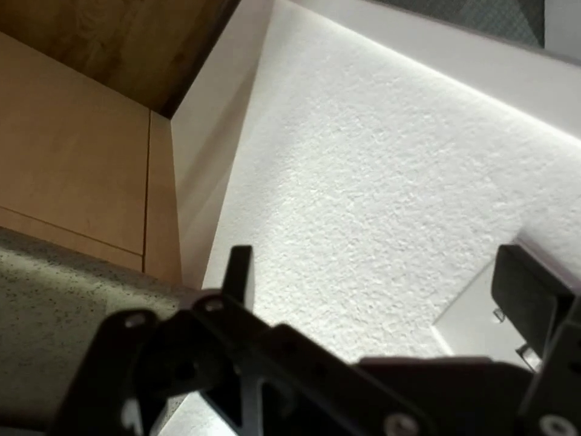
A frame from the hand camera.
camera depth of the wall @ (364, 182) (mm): 372
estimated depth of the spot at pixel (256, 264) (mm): 473
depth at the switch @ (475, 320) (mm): 232
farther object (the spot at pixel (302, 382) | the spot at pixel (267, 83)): spot at pixel (267, 83)
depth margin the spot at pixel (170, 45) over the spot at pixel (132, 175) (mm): 384
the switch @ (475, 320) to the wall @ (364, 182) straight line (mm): 167
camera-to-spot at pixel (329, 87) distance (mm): 498
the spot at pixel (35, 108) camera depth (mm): 793
